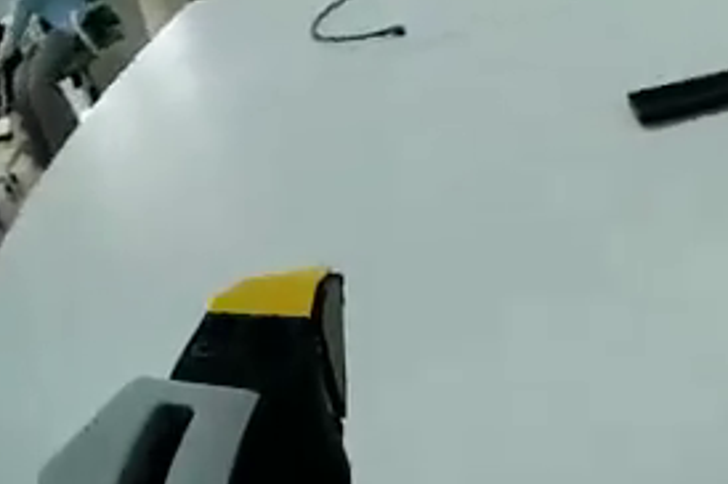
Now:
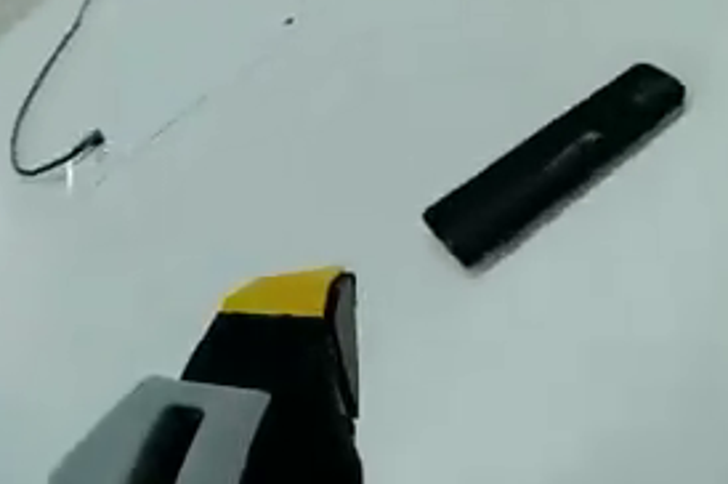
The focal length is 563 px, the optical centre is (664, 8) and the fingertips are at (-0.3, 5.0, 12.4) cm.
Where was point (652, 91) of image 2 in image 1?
out of view
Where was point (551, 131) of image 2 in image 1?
out of view
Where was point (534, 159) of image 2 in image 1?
[716, 82]
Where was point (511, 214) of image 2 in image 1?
[688, 105]
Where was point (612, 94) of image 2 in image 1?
out of view
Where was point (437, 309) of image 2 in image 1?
[612, 149]
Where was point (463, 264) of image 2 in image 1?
[643, 123]
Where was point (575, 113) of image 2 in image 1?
out of view
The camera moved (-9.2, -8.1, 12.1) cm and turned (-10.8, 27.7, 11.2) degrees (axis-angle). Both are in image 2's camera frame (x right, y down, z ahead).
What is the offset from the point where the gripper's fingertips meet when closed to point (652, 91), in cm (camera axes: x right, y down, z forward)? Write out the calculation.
In image 1: out of view, so can't triangulate
Depth ≈ 29.5 cm
Right of the camera = (x - centre x) × depth / focal length = (652 - 664) × 29.5 / 563 = -0.6 cm
Down from the camera = (y - centre y) × depth / focal length = (91 - 8) × 29.5 / 563 = 4.3 cm
Offset = (right, down, depth) - fingertips = (-0.6, 4.3, 29.5) - (-0.3, 5.0, 12.4) = (-0.3, -0.7, 17.1) cm
Between the fingers? no
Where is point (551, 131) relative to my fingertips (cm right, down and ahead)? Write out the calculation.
In image 1: out of view, so can't triangulate
Depth ≈ 27.1 cm
Right of the camera ≈ -5.6 cm
Down from the camera ≈ 6.1 cm
Offset = (right, down, depth) - fingertips = (-5.6, 6.1, 27.1) - (-0.3, 5.0, 12.4) = (-5.3, 1.1, 14.7) cm
Between the fingers? no
